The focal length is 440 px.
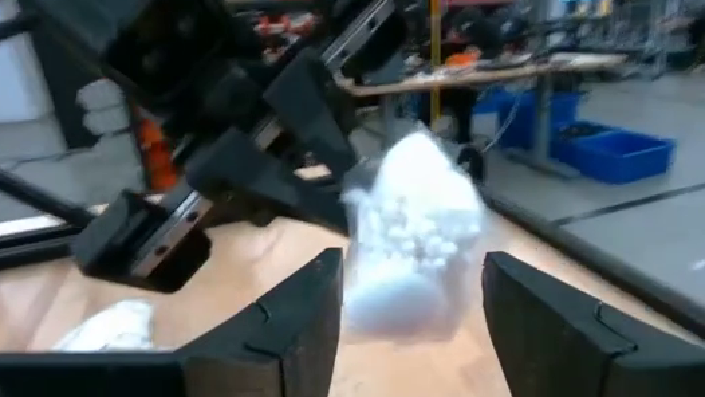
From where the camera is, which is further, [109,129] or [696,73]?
[696,73]

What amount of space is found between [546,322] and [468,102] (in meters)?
3.129

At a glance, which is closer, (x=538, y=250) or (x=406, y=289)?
(x=406, y=289)

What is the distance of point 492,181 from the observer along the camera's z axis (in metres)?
3.020

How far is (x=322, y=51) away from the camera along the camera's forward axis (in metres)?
0.200

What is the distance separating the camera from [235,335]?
0.063 m

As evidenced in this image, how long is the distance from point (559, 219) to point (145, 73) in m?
2.548

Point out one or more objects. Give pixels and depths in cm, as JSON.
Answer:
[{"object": "packet", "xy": [405, 228], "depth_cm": 13.2}]

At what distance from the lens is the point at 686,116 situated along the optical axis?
378.3 cm

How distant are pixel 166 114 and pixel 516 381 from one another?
6.51 inches

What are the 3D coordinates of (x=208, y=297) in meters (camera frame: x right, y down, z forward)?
(-0.152, 0.104, 0.463)

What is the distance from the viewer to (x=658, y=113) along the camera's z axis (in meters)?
3.908

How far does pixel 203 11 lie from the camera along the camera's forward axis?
0.167 meters

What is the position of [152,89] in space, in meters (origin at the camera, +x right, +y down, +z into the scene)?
(-0.079, -0.044, 0.173)

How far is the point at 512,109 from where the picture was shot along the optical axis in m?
3.293

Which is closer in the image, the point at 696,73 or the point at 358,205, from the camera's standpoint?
the point at 358,205

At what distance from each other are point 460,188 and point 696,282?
2174mm

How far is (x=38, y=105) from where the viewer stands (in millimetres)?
4406
